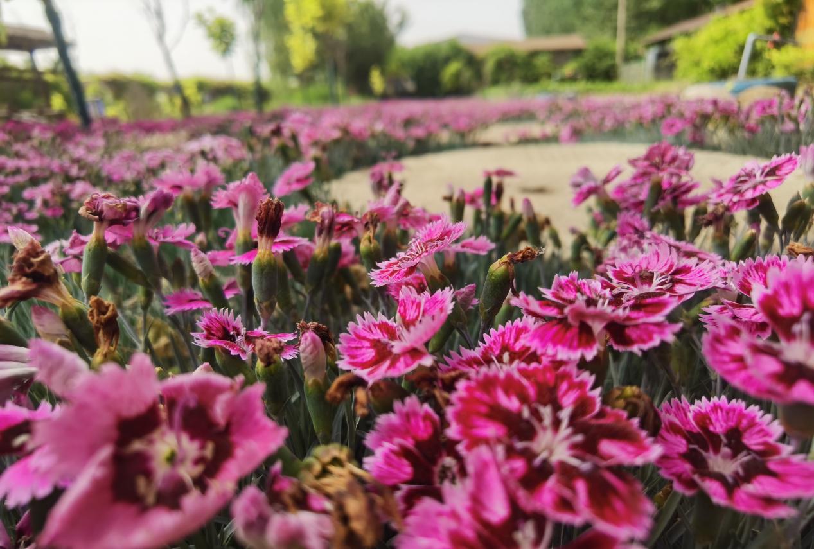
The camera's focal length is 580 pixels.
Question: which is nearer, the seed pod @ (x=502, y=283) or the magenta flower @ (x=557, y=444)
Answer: the magenta flower

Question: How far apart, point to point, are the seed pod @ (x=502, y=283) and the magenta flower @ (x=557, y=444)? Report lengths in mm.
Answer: 47 mm

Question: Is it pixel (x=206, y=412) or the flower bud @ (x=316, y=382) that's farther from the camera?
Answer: the flower bud @ (x=316, y=382)

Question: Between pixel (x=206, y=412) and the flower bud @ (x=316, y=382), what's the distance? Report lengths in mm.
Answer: 28 mm

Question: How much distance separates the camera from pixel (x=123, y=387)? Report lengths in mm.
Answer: 104 mm

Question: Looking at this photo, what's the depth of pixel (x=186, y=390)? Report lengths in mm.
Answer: 109 mm

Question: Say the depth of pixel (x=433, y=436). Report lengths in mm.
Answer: 118 mm

